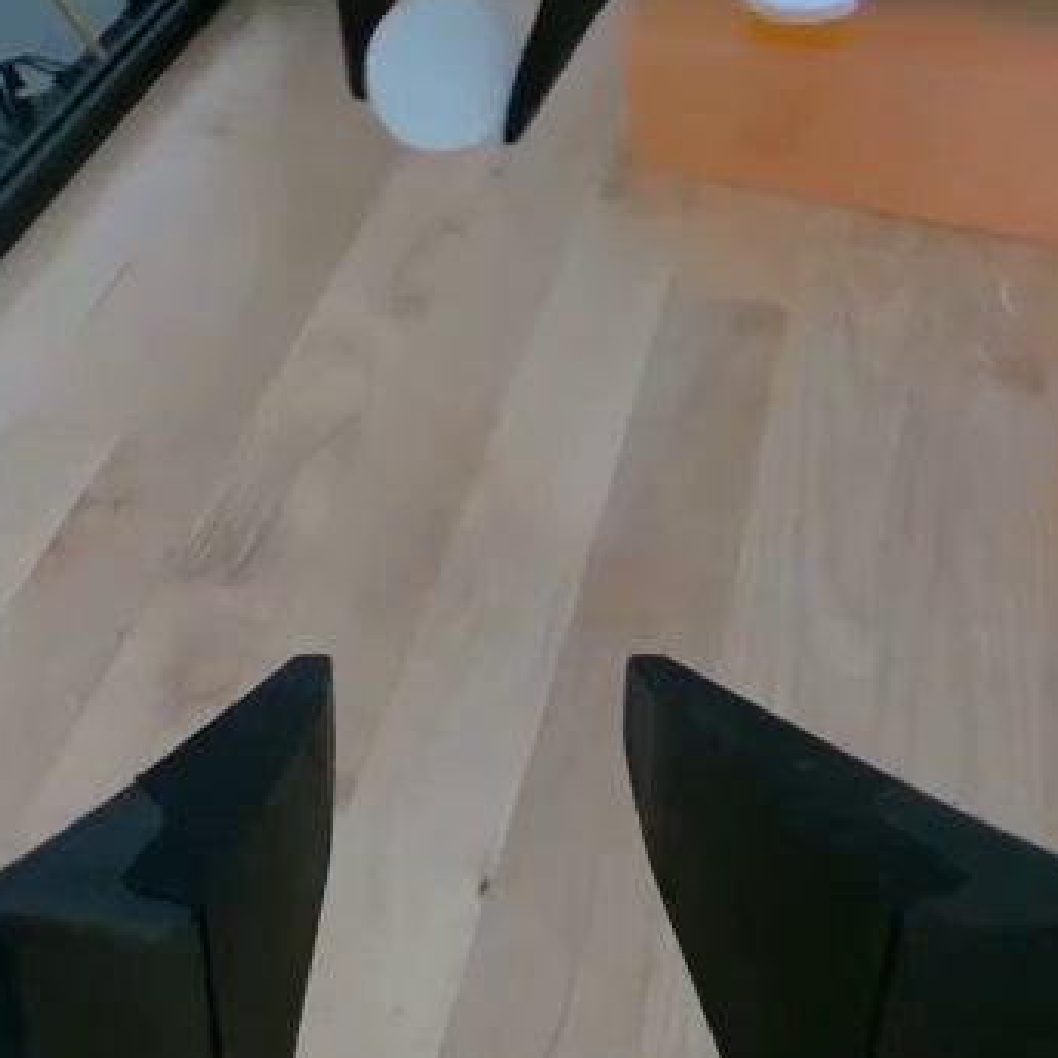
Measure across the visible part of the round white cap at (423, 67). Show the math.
Actual size ≈ 4.2 cm
Opposite edges: (368, 67), (513, 67)
Size in pixels = 513 − 368 = 145 px
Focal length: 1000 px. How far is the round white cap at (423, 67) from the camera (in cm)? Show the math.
Depth = focal length × actual size ÷ size in pixels = 1000 × 4.2 ÷ 145 = 29.0 cm
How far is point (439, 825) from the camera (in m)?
0.289
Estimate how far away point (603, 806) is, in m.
0.288
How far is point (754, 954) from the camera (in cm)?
7.6
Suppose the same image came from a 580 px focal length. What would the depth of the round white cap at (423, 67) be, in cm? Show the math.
Depth = focal length × actual size ÷ size in pixels = 580 × 4.2 ÷ 145 = 16.8 cm
